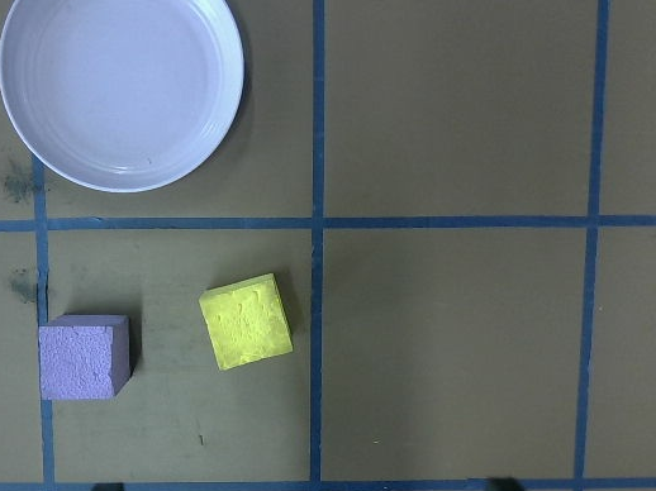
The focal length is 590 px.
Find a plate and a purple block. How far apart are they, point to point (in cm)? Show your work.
Plate: at (119, 74), depth ≈ 49.3 cm
Purple block: at (82, 347), depth ≈ 45.5 cm
Gap in the image plane ≈ 22.7 cm
Depth gap = 49.3 − 45.5 = 3.8 cm
Distance = √(gap in the image plane² + depth gap²) = √(22.7² + 3.8²) = 23.0 cm
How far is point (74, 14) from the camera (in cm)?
48.7
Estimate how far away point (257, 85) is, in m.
0.497
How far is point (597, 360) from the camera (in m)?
0.519
